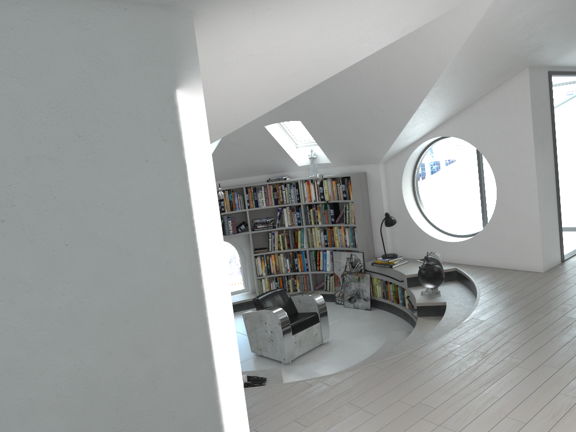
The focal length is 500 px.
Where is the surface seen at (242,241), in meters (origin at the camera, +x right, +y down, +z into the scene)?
(-0.78, 0.69, 8.54)

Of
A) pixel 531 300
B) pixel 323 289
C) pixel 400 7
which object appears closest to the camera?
pixel 400 7

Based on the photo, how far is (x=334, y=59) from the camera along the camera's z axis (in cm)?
375

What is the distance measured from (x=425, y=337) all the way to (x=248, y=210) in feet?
13.1

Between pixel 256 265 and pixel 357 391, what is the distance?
15.5 ft

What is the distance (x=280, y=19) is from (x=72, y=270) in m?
1.84

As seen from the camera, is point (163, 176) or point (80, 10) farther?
point (163, 176)

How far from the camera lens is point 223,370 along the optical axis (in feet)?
8.92

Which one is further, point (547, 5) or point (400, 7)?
point (547, 5)

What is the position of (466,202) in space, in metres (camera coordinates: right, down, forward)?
(9.16, 0.09, 25.66)

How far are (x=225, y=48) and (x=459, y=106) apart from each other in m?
4.09

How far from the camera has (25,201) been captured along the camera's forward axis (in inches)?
82.7

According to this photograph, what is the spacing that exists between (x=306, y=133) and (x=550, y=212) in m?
16.1

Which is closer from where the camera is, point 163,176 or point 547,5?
point 163,176

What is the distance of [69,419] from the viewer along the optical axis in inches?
87.1

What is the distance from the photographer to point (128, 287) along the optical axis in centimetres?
238

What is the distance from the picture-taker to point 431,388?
3.60m

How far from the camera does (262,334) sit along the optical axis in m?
6.15

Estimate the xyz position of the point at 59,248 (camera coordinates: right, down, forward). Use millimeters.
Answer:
(-1000, 207, 2185)

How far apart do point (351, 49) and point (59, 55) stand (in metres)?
2.17

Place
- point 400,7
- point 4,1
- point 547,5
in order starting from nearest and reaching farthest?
point 4,1 → point 400,7 → point 547,5

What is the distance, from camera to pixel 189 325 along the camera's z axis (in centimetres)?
259

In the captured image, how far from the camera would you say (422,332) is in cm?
555
